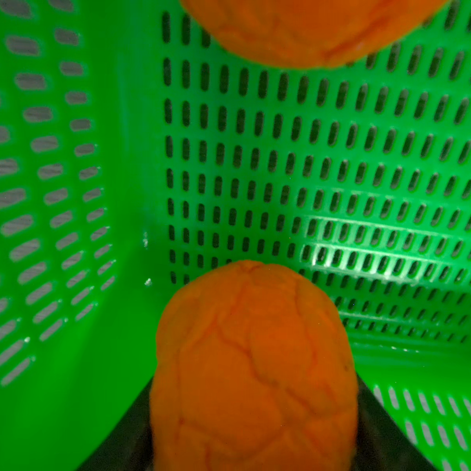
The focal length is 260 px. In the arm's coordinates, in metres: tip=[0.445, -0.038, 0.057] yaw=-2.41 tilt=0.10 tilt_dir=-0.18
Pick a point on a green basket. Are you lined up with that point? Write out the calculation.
Green basket: pixel (90, 157)
Spot straight below the gripper: (253, 309)
Gap right in the image ≈ -0.053 m
Gap up in the image ≈ 0.070 m
Image right, in the arm's axes = (cos(yaw), sin(yaw)) = (cos(-2.41), sin(-2.41)) = (-0.744, -0.668)
Image up, in the arm's axes = (-sin(yaw), cos(yaw)) = (0.668, -0.744)
Move = gap right · image right + gap up · image up = -0.053 · (-0.744, -0.668) + 0.070 · (0.668, -0.744) = (0.086, -0.017) m
New position = tip + move = (0.445, -0.038) + (0.086, -0.017) = (0.531, -0.055) m
Distance to move = √(0.086² + (-0.017)²) = 0.088 m
Lined up (within 0.02 m)? 0.088 ≥ 0.02, so no
